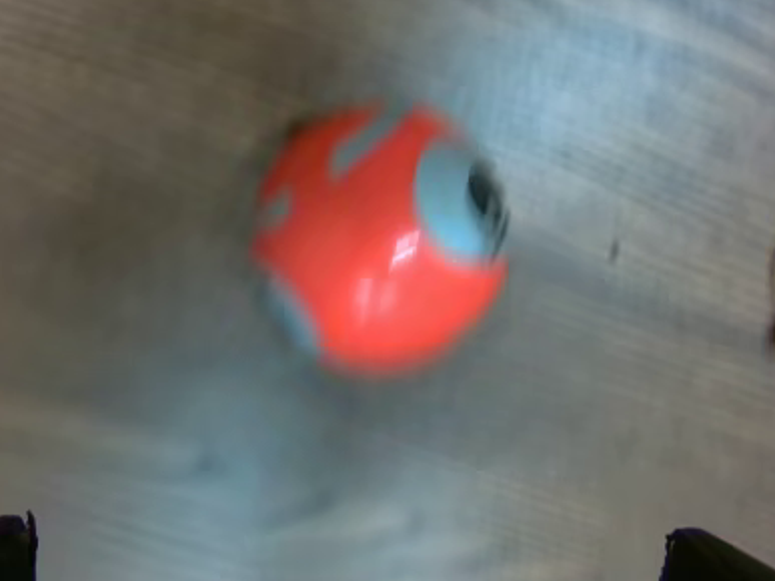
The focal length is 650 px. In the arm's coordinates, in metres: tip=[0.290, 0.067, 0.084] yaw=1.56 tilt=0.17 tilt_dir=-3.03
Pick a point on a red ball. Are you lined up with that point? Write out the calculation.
Red ball: at (381, 207)
Spot straight below the gripper: (357, 337)
Error right in the picture ≈ 0.006 m
Error up in the picture ≈ 0.044 m
Picture right, in the arm's axes = (cos(yaw), sin(yaw)) = (cos(1.56), sin(1.56)) = (0.011, 1.000)
Picture up, in the arm's axes = (-sin(yaw), cos(yaw)) = (-1.000, 0.011)
Move = error right * picture right + error up * picture up = 0.006 * (0.011, 1.000) + 0.044 * (-1.000, 0.011) = (-0.044, 0.006) m
New position = tip + move = (0.290, 0.067) + (-0.044, 0.006) = (0.246, 0.073) m
Distance to move = sqrt((-0.044)^2 + 0.006^2) = 0.044 m
Lined up (within 0.02 m)? 0.044 >= 0.02, so no
